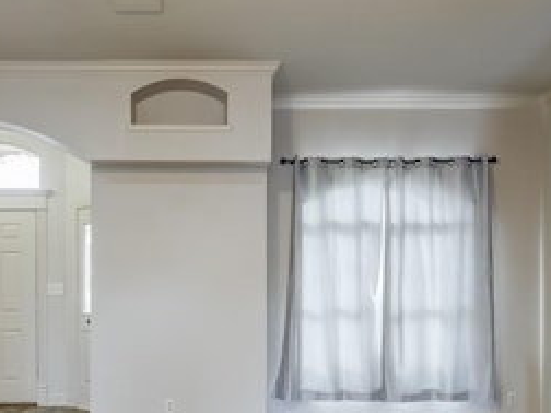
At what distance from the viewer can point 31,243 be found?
700 cm

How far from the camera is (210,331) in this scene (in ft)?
17.0

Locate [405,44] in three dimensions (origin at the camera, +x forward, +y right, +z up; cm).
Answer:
(503, 86, 107)

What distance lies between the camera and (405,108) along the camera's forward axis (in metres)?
6.27

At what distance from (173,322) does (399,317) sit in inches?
75.9

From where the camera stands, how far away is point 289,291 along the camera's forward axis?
19.0 feet

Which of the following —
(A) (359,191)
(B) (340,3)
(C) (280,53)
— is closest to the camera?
(B) (340,3)

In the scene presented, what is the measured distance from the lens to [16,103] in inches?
199

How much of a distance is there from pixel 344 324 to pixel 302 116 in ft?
6.03

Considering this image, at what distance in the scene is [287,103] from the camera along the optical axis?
6165mm

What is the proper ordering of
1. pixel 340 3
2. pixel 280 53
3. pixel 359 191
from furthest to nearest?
pixel 359 191
pixel 280 53
pixel 340 3

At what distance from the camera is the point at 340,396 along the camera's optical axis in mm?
5673

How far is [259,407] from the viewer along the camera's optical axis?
5140 millimetres

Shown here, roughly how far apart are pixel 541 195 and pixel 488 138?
0.67 meters

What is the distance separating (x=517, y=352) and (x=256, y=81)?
3218mm

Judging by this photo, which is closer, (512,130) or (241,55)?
(241,55)

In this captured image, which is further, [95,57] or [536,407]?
[536,407]

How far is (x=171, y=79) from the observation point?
17.4 ft

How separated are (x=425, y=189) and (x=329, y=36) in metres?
1.84

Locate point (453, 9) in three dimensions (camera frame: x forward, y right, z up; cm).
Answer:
(450, 104, 115)

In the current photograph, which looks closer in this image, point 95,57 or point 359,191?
point 95,57

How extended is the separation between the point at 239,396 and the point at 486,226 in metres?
2.56

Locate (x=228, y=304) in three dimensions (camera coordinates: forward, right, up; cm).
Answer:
(524, -37, -77)
